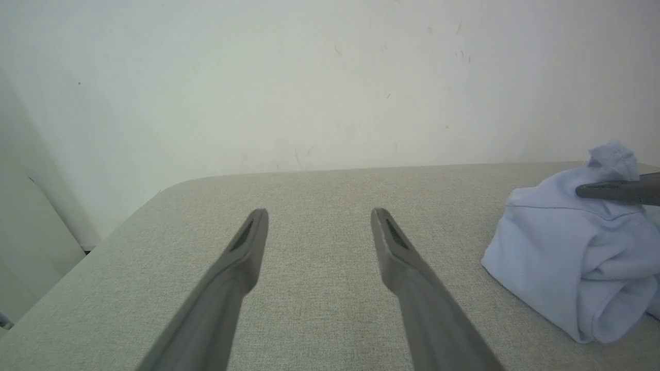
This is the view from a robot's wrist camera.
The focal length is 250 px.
* **the point at (554, 28) depth:** 21.0 inches
* **lens-to-garment at (566, 257) distance:** 7.7 inches
* **sensor-to-point at (466, 225) distance:** 12.6 inches
